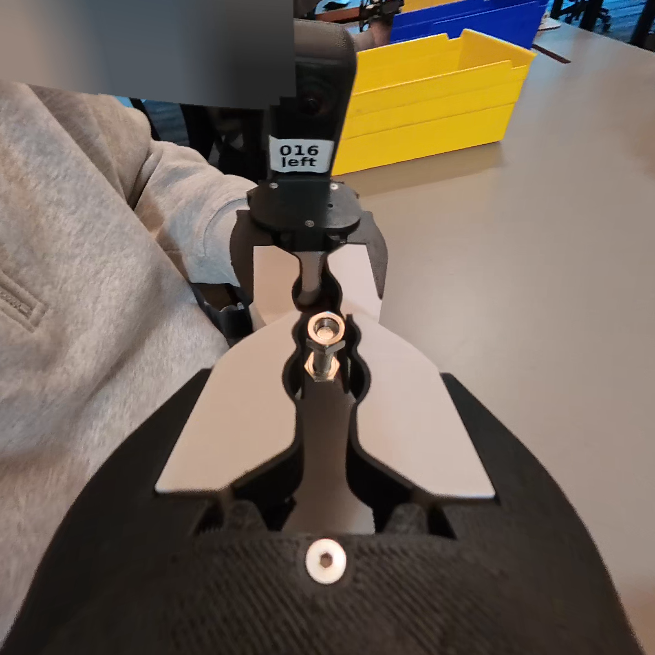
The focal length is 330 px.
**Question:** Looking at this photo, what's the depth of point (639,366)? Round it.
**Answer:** 0.24 meters

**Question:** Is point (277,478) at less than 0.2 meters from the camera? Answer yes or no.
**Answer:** yes

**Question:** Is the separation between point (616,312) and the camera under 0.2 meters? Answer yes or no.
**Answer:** no

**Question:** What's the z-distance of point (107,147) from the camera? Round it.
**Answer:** 0.26 meters

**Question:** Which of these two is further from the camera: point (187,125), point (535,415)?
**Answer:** point (187,125)

